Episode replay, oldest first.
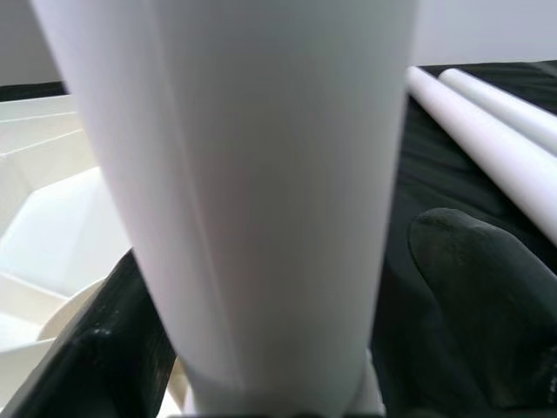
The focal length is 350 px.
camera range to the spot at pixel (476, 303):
6.8 centimeters
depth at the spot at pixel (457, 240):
7.6 centimeters
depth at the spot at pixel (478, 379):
6.9 centimeters
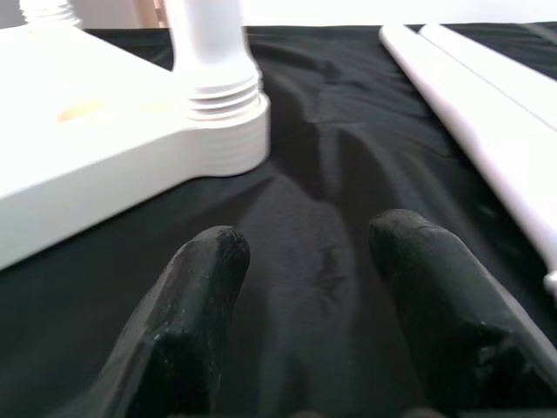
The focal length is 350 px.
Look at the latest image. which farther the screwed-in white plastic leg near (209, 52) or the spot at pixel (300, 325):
the screwed-in white plastic leg near (209, 52)
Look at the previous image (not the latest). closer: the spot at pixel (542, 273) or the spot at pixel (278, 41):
the spot at pixel (278, 41)
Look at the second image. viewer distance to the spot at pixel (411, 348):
7.7 centimeters
